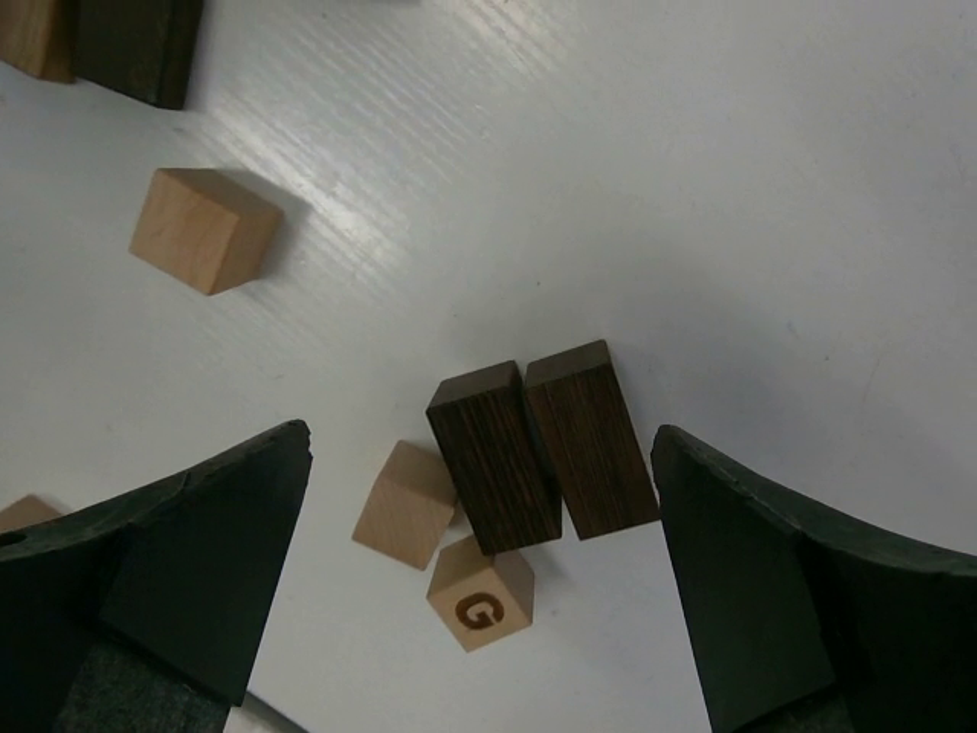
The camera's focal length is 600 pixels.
**Question:** To push the plain tan cube seen at (205, 229) away from the gripper, which side of it should your hand go on, left or right, as seen from the camera?
**Answer:** right

**Question:** To guide a person at the camera from the tan block seen at (408, 510) to the plain tan cube seen at (205, 229), do I say go left or right?
**Answer:** left

